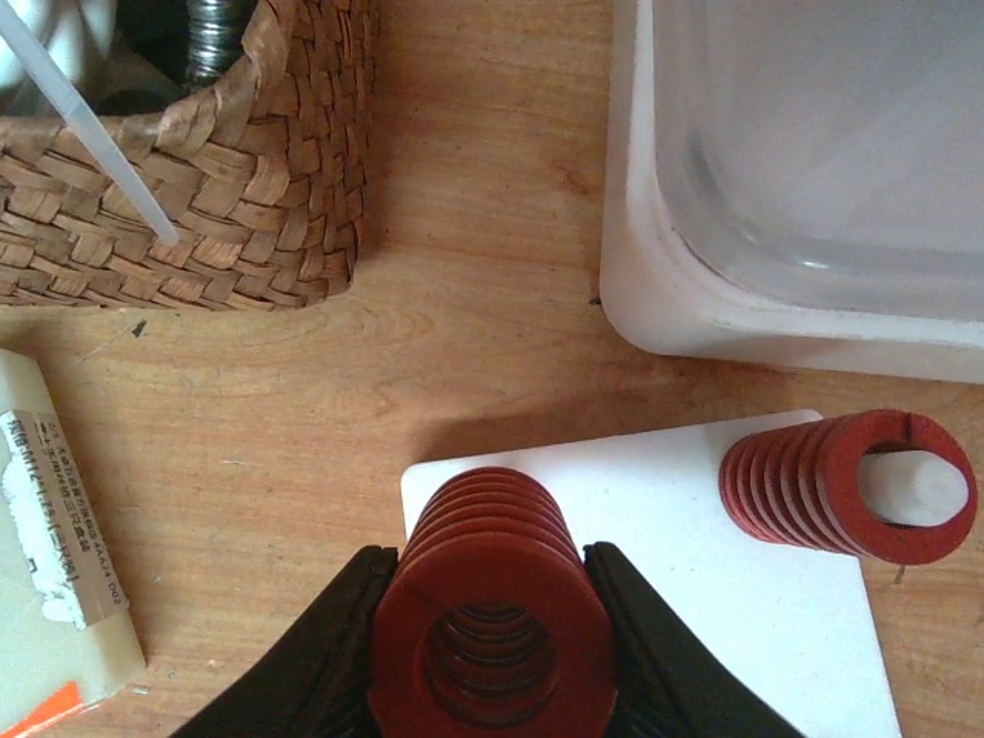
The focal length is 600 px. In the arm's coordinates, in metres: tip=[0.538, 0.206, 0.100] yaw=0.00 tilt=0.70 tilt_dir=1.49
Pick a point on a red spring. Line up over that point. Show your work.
Red spring: pixel (489, 626)
Where the gripper would land: (492, 571)
Offset right in the image ≈ 0.000 m
Offset up in the image ≈ -0.008 m
Image right, in the arm's axes = (cos(yaw), sin(yaw)) = (cos(0.00), sin(0.00)) = (1.000, 0.000)
Image up, in the arm's axes = (-sin(yaw), cos(yaw)) = (0.000, 1.000)
Move = offset right × image right + offset up × image up = 0.000 × (1.000, 0.000) + (-0.008) × (0.000, 1.000) = (0.000, -0.008) m
New position = tip + move = (0.538, 0.206) + (0.000, -0.008) = (0.538, 0.198) m
Length of the move = √(0.000² + (-0.008)²) = 0.008 m
Lined up to begin with (within 0.02 m)? 0.008 < 0.02, so yes
